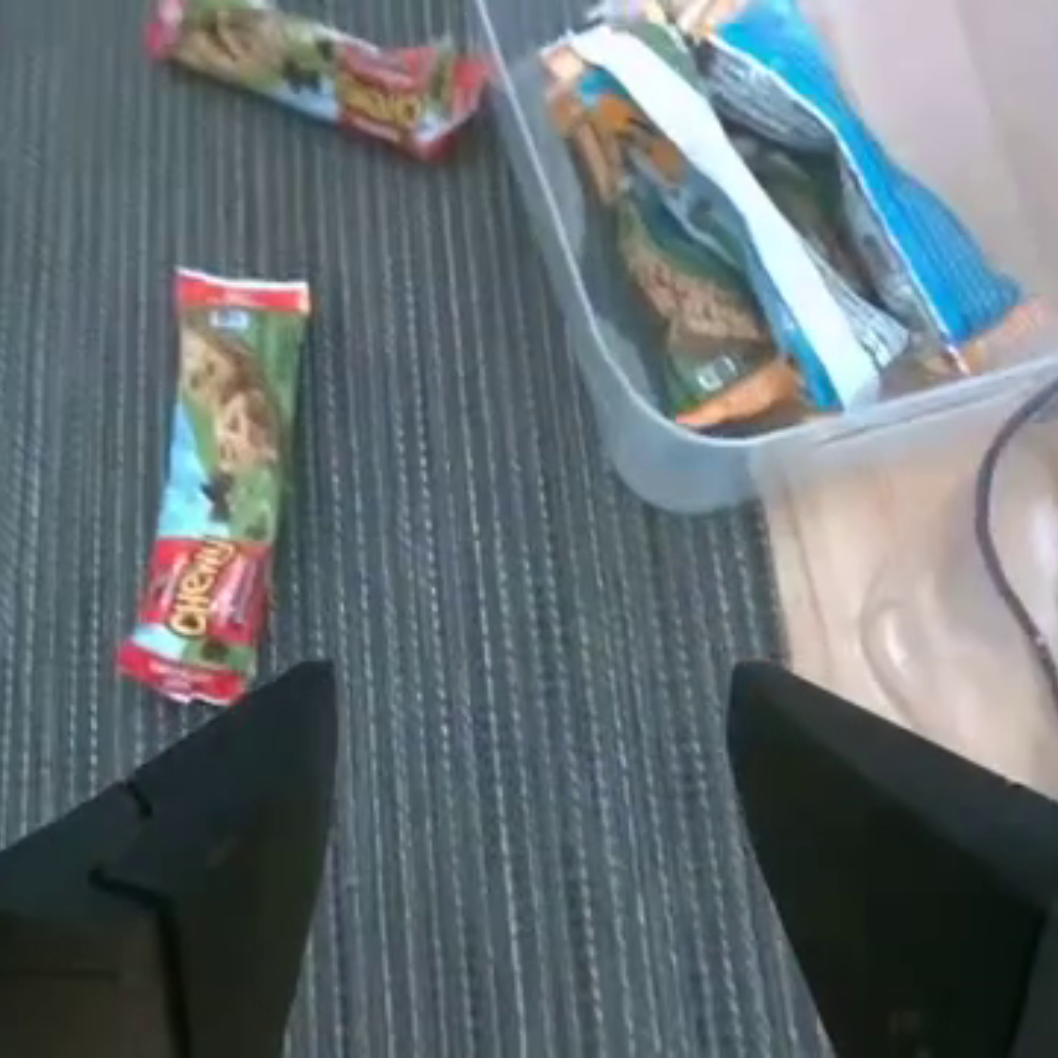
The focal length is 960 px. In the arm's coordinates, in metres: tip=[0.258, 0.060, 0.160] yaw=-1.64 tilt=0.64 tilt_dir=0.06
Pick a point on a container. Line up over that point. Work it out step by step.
Container: pixel (1006, 113)
Going straight down, the gripper lands at: (544, 760)
Gap right in the image: about 0.163 m
Gap up in the image: about 0.214 m
Image right, in the arm's axes = (cos(yaw), sin(yaw)) = (cos(-1.64), sin(-1.64)) = (-0.069, -0.998)
Image up, in the arm's axes = (-sin(yaw), cos(yaw)) = (0.998, -0.069)
Move = gap right * image right + gap up * image up = 0.163 * (-0.069, -0.998) + 0.214 * (0.998, -0.069) = (0.202, -0.177) m
New position = tip + move = (0.258, 0.060) + (0.202, -0.177) = (0.460, -0.117) m
Distance to move = sqrt(0.202^2 + (-0.177)^2) = 0.269 m
Already lined up (within 0.02 m)? 0.269 >= 0.02, so no
